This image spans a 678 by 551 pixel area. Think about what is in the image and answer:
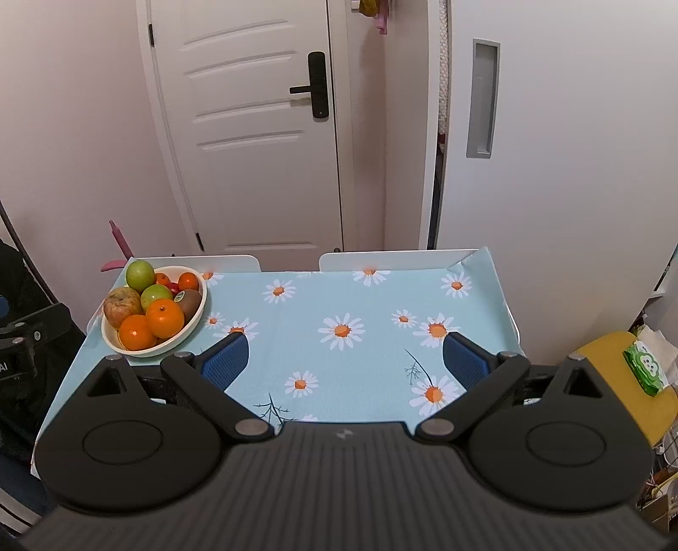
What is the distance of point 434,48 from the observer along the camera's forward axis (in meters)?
0.372

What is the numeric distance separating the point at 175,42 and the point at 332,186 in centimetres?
97.9

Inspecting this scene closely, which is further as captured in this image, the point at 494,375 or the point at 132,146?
the point at 132,146

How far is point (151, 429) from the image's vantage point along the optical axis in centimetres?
4.9

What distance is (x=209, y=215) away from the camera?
1.479m

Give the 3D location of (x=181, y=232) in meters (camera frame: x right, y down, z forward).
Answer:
(-0.835, -0.147, 1.487)

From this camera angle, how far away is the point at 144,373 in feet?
0.254

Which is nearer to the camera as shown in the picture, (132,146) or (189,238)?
(132,146)

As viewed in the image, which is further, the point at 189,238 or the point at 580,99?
the point at 189,238

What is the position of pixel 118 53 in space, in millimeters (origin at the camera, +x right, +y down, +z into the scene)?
(-892, -824, 807)

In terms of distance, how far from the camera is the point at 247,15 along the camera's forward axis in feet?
3.008

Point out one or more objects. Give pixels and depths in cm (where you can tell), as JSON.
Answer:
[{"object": "daisy tablecloth", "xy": [339, 297], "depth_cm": 48.6}, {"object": "green packet", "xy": [644, 369]}, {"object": "reddish apple", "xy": [122, 306], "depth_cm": 39.6}, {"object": "kiwi", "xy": [191, 299], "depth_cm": 43.8}, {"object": "cream bowl", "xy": [193, 324], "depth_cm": 41.0}]

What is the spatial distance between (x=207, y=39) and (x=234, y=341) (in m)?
1.358

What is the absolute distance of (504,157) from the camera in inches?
18.64

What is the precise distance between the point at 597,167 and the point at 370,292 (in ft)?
1.720

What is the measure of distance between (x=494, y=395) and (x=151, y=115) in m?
1.553

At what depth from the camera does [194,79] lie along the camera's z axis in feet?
3.514

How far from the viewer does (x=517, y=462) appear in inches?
1.65
